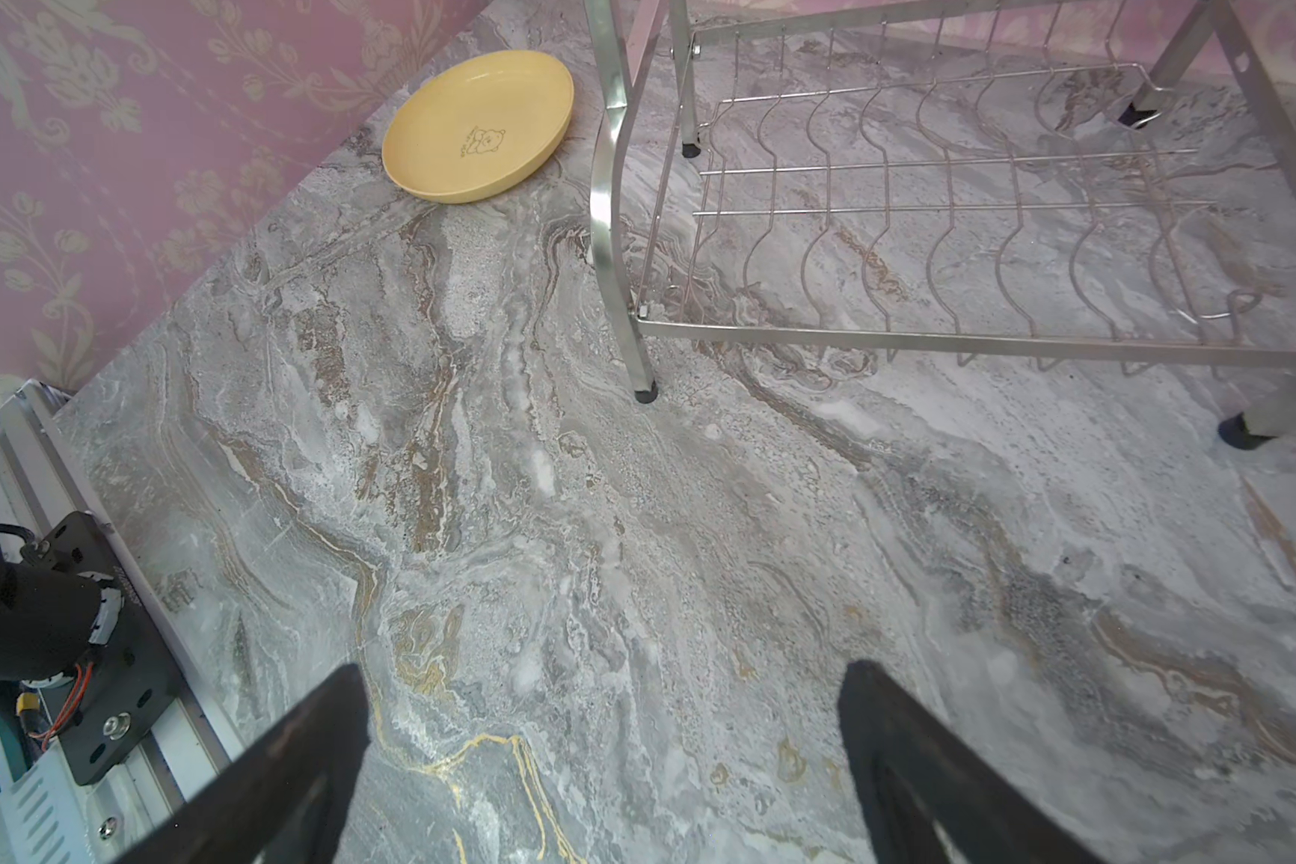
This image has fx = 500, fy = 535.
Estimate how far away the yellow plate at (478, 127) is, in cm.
48.1
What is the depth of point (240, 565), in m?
0.359
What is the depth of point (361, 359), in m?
0.422
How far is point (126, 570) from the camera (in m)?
0.381
